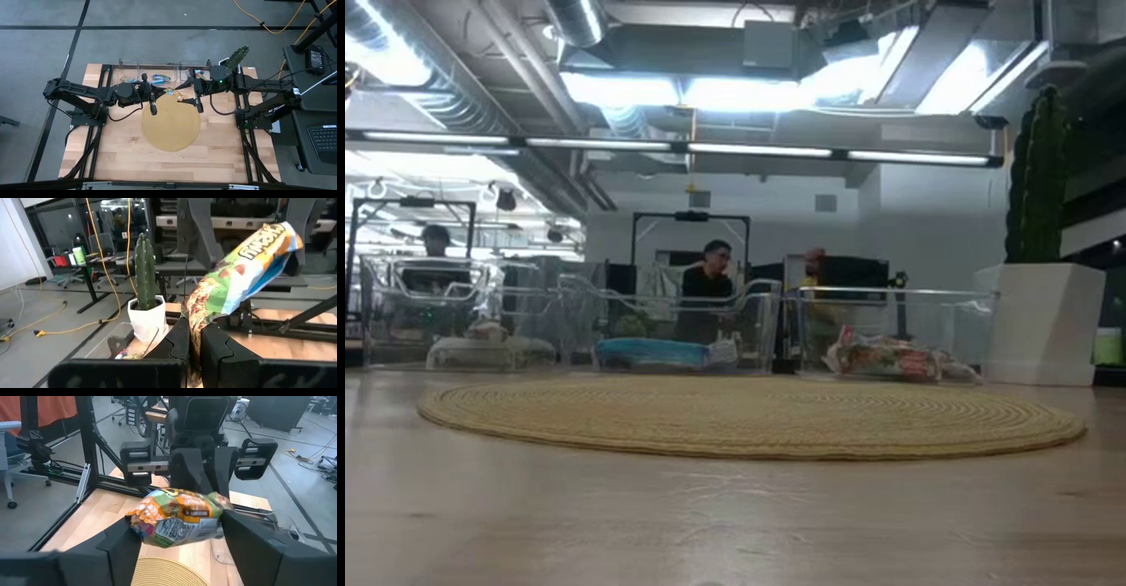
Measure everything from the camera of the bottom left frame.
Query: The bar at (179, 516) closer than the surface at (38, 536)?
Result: Yes.
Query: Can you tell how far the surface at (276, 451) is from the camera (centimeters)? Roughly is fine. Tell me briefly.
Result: Seen from the camera, the surface at (276, 451) lies at a depth of 386 cm.
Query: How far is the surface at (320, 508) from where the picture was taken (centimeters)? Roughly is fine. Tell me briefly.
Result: The surface at (320, 508) appears at a camera distance of 233 cm.
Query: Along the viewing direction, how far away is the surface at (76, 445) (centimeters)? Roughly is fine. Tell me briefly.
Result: The distance from the camera to the surface at (76, 445) is 278 cm.
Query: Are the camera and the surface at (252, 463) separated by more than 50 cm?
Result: No.
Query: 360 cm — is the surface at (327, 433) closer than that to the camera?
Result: No.
